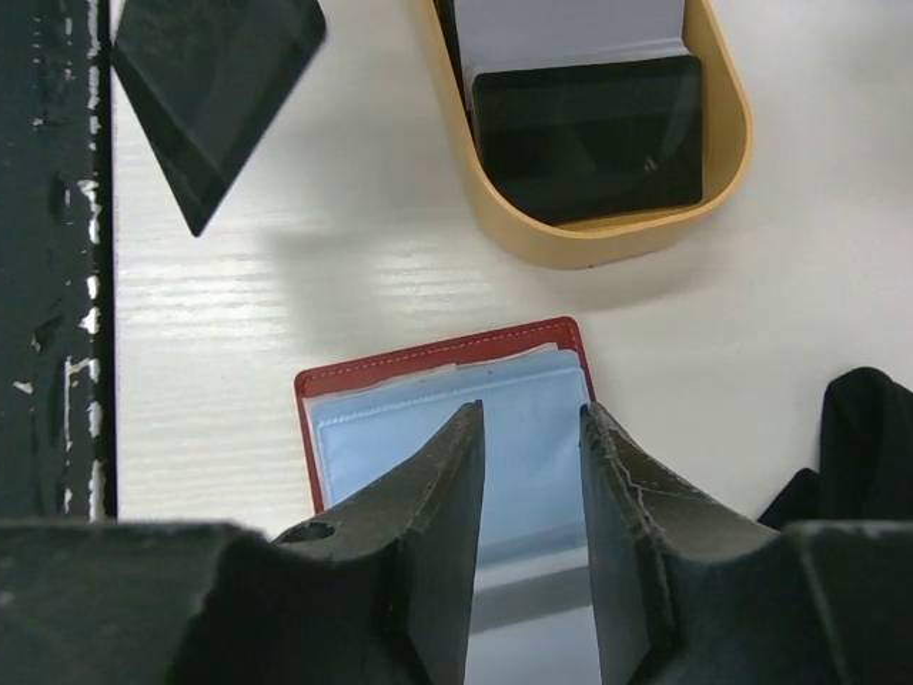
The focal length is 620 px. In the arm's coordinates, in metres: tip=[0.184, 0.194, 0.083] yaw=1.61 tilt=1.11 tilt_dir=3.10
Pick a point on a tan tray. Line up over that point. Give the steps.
Tan tray: pixel (597, 241)
Spot straight below the gripper: (502, 433)
Error right in the image ≈ 0.028 m
Error up in the image ≈ 0.061 m
Image right, in the arm's axes = (cos(yaw), sin(yaw)) = (cos(1.61), sin(1.61)) = (-0.039, 0.999)
Image up, in the arm's axes = (-sin(yaw), cos(yaw)) = (-0.999, -0.039)
Move = error right × image right + error up × image up = 0.028 × (-0.039, 0.999) + 0.061 × (-0.999, -0.039) = (-0.062, 0.026) m
Target = tip + move = (0.184, 0.194) + (-0.062, 0.026) = (0.122, 0.220) m
Length of the move = √((-0.062)² + 0.026²) = 0.067 m
Lined up to begin with (within 0.02 m)? 0.067 ≥ 0.02, so no
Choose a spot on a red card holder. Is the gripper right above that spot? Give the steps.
Red card holder: pixel (357, 374)
Spot straight below the gripper: (502, 433)
Error right in the image ≈ -0.050 m
Error up in the image ≈ 0.021 m
Image right, in the arm's axes = (cos(yaw), sin(yaw)) = (cos(1.61), sin(1.61)) = (-0.039, 0.999)
Image up, in the arm's axes = (-sin(yaw), cos(yaw)) = (-0.999, -0.039)
Move = error right × image right + error up × image up = -0.050 × (-0.039, 0.999) + 0.021 × (-0.999, -0.039) = (-0.019, -0.051) m
Target = tip + move = (0.184, 0.194) + (-0.019, -0.051) = (0.165, 0.143) m
Length of the move = √((-0.019)² + (-0.051)²) = 0.054 m
Lined up (within 0.02 m)? 0.054 ≥ 0.02, so no
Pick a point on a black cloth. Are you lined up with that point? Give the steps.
Black cloth: pixel (912, 467)
Spot straight below the gripper: (502, 433)
Error right in the image ≈ 0.147 m
Error up in the image ≈ -0.012 m
Image right, in the arm's axes = (cos(yaw), sin(yaw)) = (cos(1.61), sin(1.61)) = (-0.039, 0.999)
Image up, in the arm's axes = (-sin(yaw), cos(yaw)) = (-0.999, -0.039)
Move = error right × image right + error up × image up = 0.147 × (-0.039, 0.999) + (-0.012) × (-0.999, -0.039) = (0.006, 0.147) m
Target = tip + move = (0.184, 0.194) + (0.006, 0.147) = (0.190, 0.341) m
Length of the move = √(0.006² + 0.147²) = 0.147 m
Lined up (within 0.02 m)? 0.147 ≥ 0.02, so no
